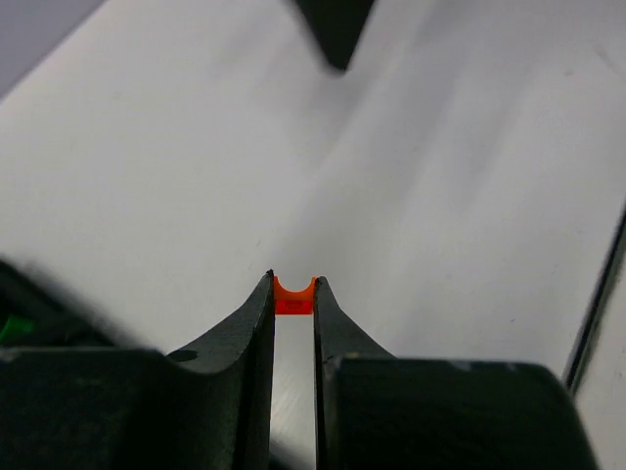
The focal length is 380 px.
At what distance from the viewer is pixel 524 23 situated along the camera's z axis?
1.430 feet

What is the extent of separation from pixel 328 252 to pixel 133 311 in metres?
0.191

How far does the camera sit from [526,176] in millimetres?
364

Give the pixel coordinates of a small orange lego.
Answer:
[294,295]

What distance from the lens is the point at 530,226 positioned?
0.346m

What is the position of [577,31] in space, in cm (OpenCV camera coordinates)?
(29.7, -22.9, 42.3)

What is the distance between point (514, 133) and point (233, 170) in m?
0.290

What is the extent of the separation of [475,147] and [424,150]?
50mm

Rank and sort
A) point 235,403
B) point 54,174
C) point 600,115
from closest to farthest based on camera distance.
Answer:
point 235,403, point 600,115, point 54,174

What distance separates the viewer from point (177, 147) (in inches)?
16.64

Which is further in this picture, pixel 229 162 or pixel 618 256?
pixel 229 162

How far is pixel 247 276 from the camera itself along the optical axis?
0.358m

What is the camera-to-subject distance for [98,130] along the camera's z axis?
1.457 feet

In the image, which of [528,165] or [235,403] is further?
[528,165]

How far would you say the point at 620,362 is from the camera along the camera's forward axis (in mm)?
293

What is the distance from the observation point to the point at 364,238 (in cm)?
35.9

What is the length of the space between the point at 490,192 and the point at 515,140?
2.63 inches

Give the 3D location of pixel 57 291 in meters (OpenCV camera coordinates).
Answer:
(-0.251, 0.053, 0.373)
